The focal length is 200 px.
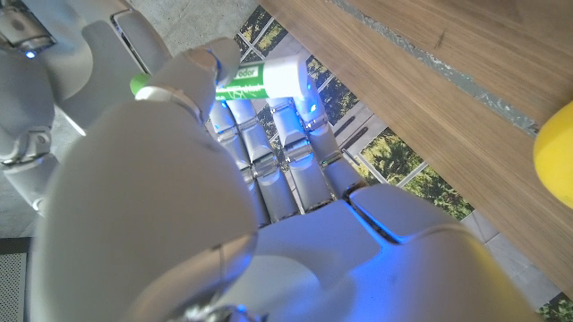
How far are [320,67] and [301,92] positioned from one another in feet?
1.89

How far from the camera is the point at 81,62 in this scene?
0.14 meters

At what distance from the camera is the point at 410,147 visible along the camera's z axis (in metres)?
0.46

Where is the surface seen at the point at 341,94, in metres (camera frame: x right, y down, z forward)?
(0.171, -0.188, 0.575)

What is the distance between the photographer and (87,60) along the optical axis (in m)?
0.14

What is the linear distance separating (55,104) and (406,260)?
22.6 centimetres

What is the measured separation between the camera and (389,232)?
0.208 ft

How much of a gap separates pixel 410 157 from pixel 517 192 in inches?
8.19

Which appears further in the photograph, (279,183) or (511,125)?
(511,125)

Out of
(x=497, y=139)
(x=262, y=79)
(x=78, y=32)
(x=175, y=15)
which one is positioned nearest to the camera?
(x=262, y=79)

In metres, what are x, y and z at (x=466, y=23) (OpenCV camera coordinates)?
(0.162, -0.115, 0.176)

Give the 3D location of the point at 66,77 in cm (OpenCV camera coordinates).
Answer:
(-15.1, -5.7, 14.1)

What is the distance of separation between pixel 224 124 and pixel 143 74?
0.08 m

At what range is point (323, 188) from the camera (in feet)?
0.39

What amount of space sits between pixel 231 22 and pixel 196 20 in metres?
0.14

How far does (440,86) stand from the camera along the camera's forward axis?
25.4 cm

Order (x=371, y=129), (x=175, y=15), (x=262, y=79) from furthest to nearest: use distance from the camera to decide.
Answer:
(x=175, y=15) → (x=371, y=129) → (x=262, y=79)

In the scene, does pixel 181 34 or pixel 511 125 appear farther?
pixel 181 34

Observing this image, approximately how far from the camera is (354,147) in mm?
523

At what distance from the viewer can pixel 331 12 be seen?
1.195 feet

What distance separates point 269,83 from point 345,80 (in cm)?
48.5

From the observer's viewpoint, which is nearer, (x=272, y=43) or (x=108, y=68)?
(x=108, y=68)

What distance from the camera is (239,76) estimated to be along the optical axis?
12.1cm
